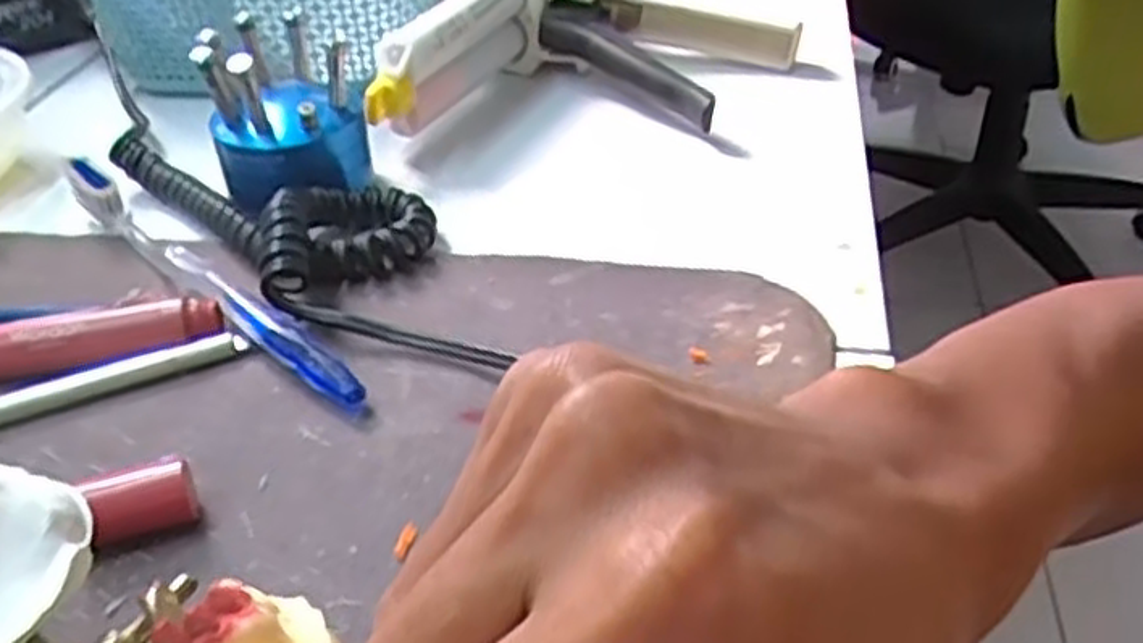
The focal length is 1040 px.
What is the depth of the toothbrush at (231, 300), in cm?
35.7
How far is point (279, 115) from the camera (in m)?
0.380
